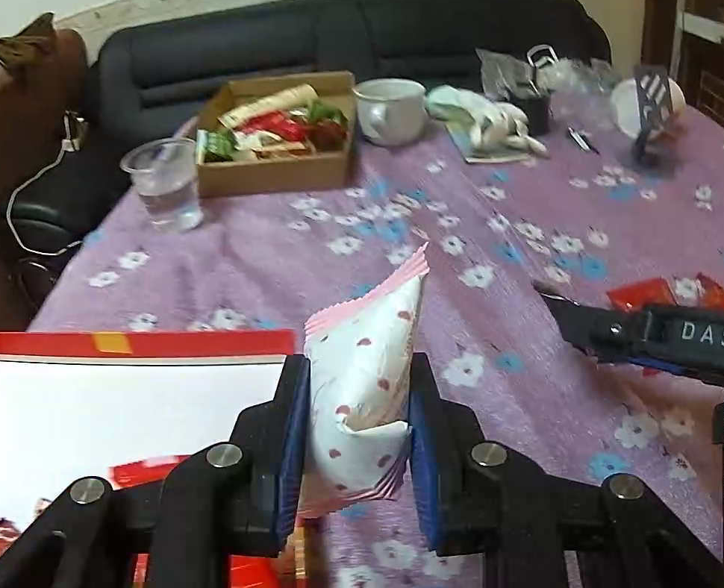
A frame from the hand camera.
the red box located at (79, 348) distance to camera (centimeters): 26.9
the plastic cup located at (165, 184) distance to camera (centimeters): 38.4
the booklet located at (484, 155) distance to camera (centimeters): 48.6
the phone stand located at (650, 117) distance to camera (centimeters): 43.4
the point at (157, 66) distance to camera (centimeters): 127.9
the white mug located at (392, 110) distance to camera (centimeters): 48.8
